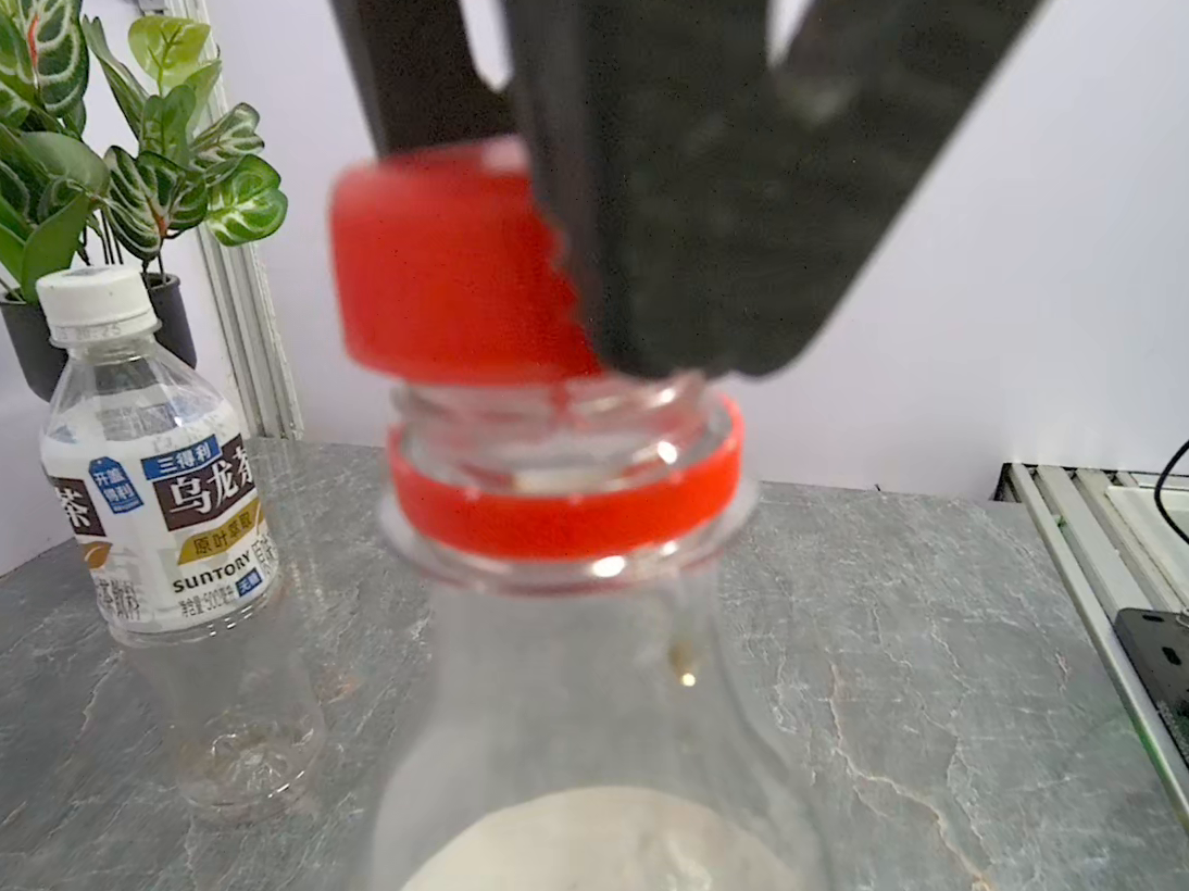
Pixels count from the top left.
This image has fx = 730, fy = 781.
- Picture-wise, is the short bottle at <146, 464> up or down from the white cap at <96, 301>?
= down
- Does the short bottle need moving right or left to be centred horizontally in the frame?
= right
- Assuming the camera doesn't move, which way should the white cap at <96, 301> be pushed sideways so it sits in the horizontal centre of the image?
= right
